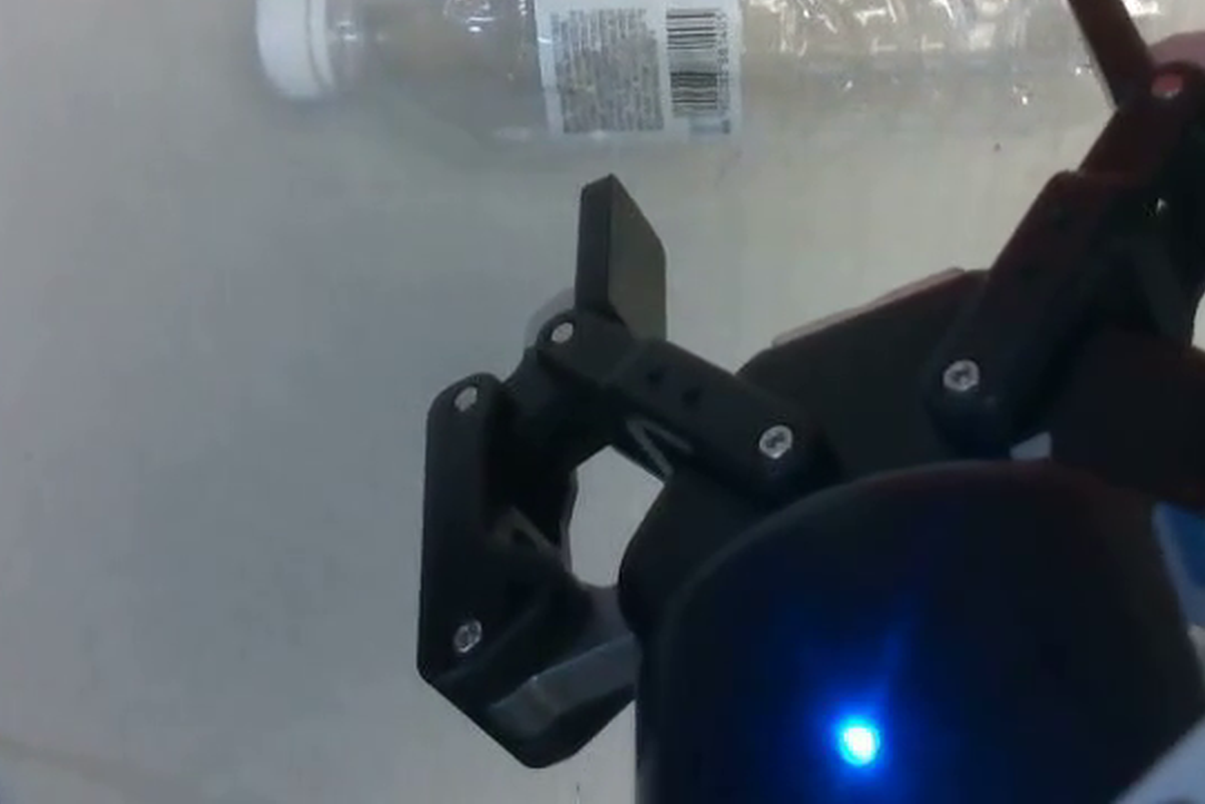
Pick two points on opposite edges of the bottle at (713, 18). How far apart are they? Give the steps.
Real size ≈ 24.8 cm
Edge pixels: (257, 23), (1170, 14)
Apparent size = sqrt((1170 - 257)^2 + (23 - 14)^2) = 913 px
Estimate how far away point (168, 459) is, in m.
0.465
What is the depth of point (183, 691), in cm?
52.5
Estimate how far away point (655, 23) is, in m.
0.318
